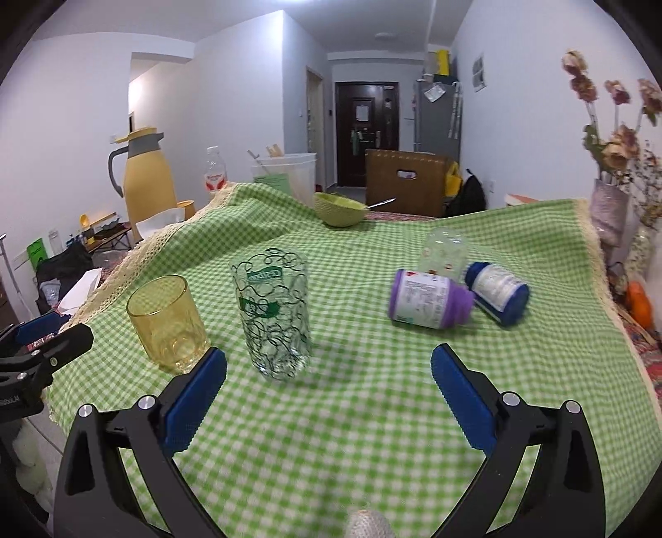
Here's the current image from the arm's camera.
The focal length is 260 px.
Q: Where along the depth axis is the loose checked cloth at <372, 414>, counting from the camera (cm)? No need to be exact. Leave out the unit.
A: 19
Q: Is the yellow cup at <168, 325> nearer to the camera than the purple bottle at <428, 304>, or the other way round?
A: yellow cup
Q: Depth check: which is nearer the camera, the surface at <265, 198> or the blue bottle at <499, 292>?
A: blue bottle at <499, 292>
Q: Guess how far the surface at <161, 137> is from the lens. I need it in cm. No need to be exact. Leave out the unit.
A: 46
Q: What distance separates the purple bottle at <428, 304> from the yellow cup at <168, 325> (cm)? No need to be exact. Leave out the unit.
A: 27
